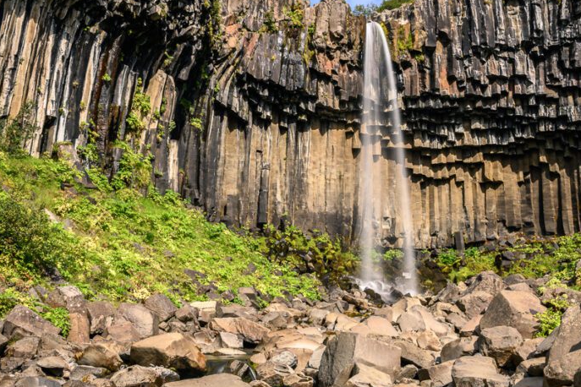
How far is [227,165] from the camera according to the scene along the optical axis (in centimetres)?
2804

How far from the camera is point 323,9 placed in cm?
3093

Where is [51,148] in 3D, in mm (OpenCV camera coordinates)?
(-8525, -1602, 20208)

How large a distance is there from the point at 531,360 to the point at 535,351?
397 millimetres

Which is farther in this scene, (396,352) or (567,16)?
(567,16)

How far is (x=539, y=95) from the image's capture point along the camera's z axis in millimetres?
30365

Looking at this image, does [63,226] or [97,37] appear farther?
[97,37]

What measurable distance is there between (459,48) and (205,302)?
73.4ft

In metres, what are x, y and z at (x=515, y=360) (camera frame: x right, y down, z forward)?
(3.47, 2.58, 8.34)

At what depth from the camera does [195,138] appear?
87.3ft

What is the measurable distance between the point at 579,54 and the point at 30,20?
26.6 metres

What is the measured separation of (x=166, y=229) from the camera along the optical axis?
20862 mm

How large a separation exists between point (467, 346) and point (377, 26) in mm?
25883

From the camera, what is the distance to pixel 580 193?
3097 centimetres

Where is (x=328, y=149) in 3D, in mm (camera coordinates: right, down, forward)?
(2247, -2538, 32469)

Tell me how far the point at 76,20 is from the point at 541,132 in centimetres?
2486

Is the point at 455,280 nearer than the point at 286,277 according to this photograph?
No

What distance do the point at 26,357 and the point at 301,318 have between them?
9290mm

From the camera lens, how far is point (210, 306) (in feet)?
50.4

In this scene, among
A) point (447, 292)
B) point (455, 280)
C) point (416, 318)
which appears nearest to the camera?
point (416, 318)

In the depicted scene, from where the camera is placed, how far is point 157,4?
22.4 meters

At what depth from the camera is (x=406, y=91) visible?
31.7m

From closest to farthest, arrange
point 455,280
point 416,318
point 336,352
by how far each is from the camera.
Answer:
point 336,352, point 416,318, point 455,280
